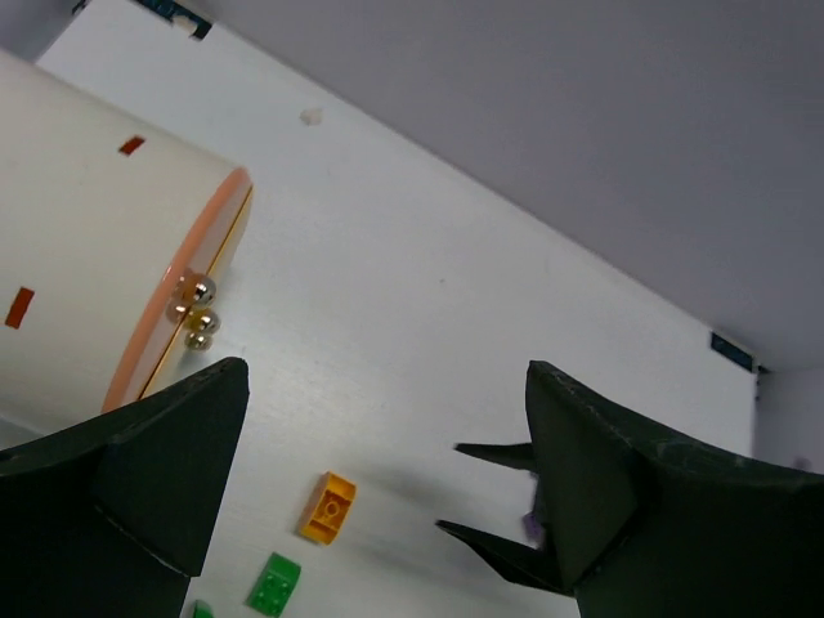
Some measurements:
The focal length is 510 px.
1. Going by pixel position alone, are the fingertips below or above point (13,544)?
Above
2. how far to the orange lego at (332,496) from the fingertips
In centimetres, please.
39.8 cm
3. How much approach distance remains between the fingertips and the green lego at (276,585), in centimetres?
1.9 cm
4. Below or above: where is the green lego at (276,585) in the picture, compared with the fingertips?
Below
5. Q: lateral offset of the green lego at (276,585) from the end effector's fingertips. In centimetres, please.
Left: 11.4 cm
